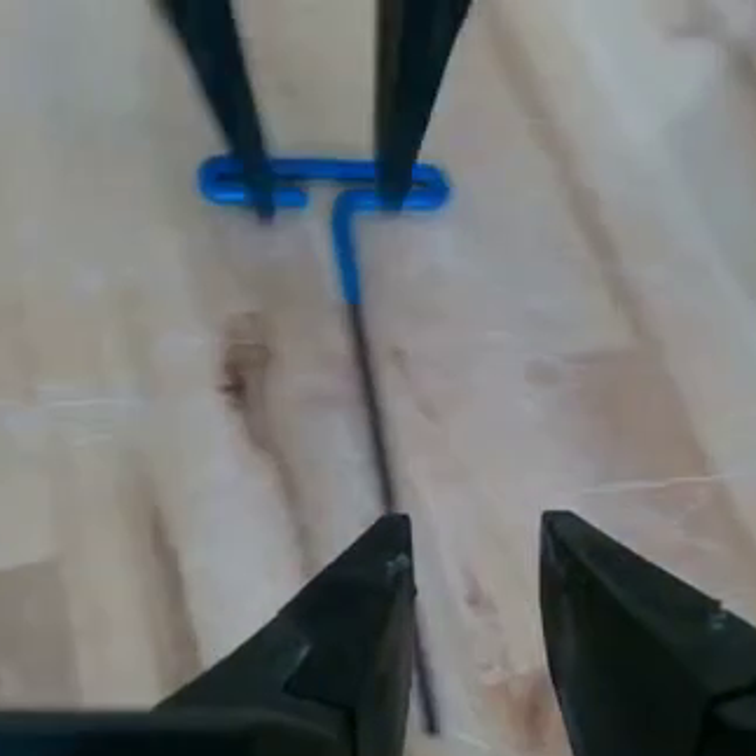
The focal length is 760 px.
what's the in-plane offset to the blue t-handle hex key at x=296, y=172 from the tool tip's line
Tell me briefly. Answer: Translate 4.6 centimetres left and 4.3 centimetres up.
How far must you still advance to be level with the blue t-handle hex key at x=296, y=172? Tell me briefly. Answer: Looks like 15.5 centimetres.
